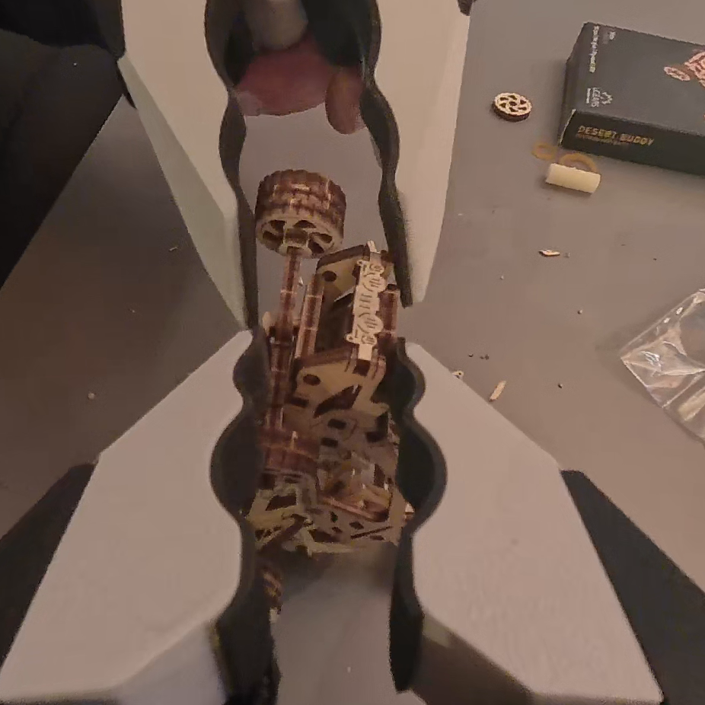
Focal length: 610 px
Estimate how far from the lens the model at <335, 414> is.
5.3 in
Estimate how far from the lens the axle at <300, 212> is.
5.7 in
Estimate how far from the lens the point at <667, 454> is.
9.6 in
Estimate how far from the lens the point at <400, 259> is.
5.7 in
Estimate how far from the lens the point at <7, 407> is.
8.9 in
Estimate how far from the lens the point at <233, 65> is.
7.1 in
